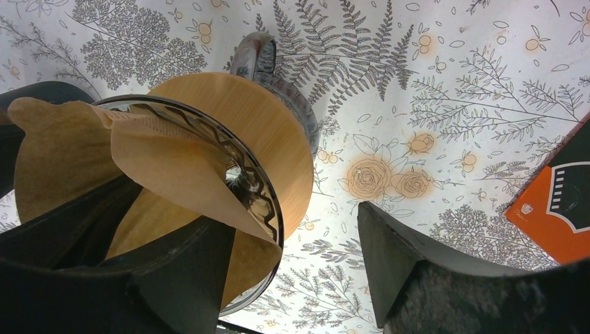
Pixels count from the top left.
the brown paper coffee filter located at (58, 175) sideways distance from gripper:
Left: 97 mm.
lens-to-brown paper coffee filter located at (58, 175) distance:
121 mm.
